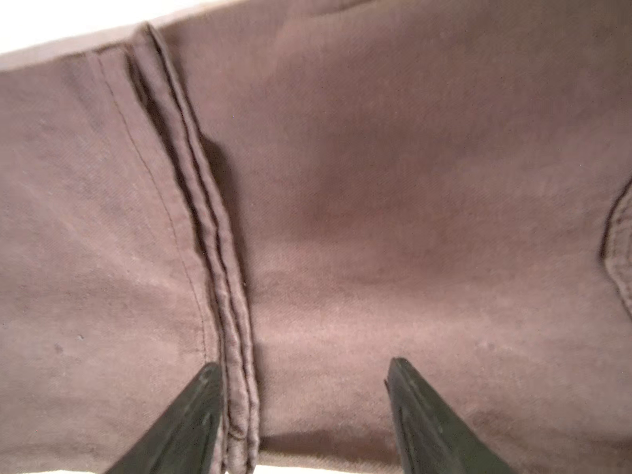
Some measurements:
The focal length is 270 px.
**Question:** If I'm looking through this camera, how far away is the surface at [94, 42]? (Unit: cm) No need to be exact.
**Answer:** 14cm.

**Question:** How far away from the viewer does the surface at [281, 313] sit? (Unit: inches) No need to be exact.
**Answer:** 6in.

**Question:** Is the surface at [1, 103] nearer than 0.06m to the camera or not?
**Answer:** No.

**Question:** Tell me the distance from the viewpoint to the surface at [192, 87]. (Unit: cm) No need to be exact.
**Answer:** 12cm.

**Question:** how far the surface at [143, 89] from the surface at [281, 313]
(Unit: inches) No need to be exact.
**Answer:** 5in.

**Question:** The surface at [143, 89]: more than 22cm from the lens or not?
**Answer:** No.

